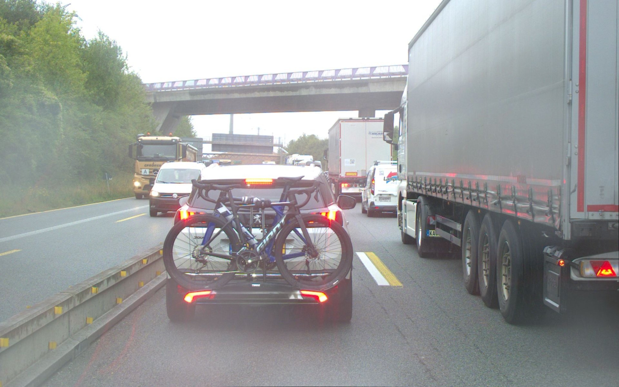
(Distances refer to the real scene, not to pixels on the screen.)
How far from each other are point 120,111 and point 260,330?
6558cm

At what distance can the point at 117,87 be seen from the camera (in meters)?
79.1

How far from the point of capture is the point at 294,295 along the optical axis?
937 cm

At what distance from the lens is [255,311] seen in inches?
374

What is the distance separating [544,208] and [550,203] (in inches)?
29.5

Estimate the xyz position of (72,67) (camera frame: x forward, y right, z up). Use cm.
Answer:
(6580, -1402, 720)

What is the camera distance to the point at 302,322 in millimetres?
9441

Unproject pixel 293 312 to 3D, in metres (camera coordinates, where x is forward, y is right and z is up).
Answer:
(9.44, -0.12, -1.04)

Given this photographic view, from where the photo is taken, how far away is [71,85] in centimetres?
6253

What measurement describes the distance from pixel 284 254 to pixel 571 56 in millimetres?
3027

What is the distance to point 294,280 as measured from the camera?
952cm

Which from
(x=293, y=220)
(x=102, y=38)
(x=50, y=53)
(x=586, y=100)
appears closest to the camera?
(x=586, y=100)

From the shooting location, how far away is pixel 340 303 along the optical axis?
9.50m

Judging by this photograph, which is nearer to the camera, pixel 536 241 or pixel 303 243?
pixel 536 241

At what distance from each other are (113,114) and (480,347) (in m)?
65.0

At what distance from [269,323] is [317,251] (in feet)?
2.42

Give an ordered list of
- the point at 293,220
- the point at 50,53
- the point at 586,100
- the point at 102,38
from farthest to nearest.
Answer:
the point at 102,38
the point at 50,53
the point at 293,220
the point at 586,100

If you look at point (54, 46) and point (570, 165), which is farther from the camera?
point (54, 46)

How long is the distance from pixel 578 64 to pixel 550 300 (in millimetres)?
1687

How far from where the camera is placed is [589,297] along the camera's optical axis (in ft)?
26.2

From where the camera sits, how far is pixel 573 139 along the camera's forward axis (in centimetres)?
794

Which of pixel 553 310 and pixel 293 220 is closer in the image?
pixel 553 310

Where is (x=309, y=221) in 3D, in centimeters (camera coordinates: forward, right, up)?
(964, 2, -27)
